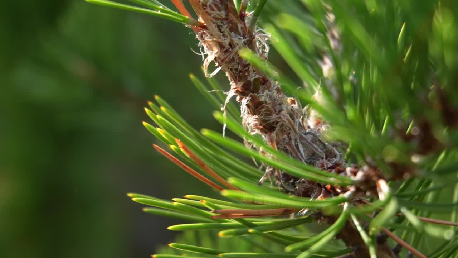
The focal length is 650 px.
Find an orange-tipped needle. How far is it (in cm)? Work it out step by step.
Pixel: (256, 211)
Edge pixels: (211, 211), (297, 210)
Size in the image = sqrt((297 - 211)**2 + (211 - 210)**2) = 86 px
True size ~ 2.3 cm
Distance from the camera = focal length * true size / size in the image = 650 * 2.3 / 86 = 17.4 cm
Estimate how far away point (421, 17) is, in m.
0.130
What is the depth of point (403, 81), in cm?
13.8
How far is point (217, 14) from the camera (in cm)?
16.6
